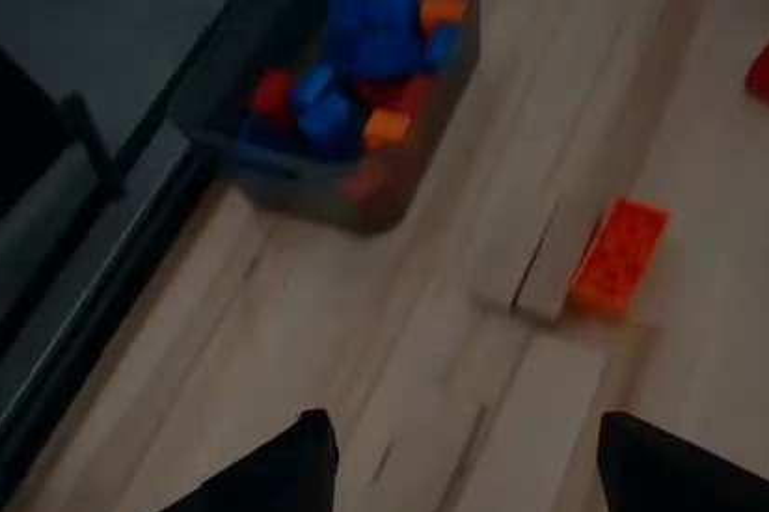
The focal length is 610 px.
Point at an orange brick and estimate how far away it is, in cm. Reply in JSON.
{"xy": [619, 259], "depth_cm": 32.9}
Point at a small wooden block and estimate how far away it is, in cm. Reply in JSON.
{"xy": [539, 280], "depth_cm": 34.7}
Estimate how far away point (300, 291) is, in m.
0.38
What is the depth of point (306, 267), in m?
0.39
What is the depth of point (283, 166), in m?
0.34
